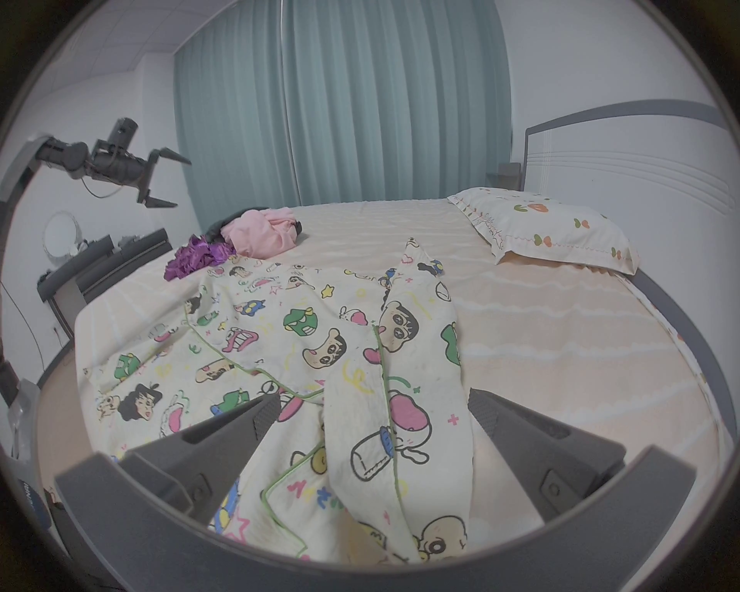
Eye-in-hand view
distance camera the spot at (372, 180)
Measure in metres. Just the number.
1.368
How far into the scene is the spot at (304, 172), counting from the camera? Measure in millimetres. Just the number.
1428
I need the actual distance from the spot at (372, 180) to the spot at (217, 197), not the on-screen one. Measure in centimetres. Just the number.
176.4
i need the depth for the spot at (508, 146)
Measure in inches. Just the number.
39.7
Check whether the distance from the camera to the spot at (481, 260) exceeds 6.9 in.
yes
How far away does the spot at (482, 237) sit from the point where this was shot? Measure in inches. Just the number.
17.7
